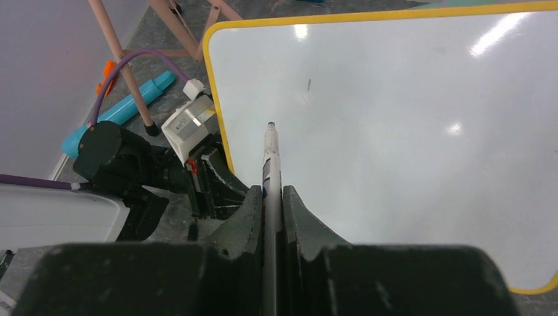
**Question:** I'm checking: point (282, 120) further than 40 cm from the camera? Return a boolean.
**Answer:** False

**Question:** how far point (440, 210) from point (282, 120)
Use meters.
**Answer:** Approx. 0.181 m.

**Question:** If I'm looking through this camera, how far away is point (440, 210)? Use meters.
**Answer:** Approx. 0.278 m.

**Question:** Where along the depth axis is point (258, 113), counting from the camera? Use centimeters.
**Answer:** Approx. 29.9 cm.

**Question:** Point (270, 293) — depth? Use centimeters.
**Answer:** Approx. 8.5 cm.

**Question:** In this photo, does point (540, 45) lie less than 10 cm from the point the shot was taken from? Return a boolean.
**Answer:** False

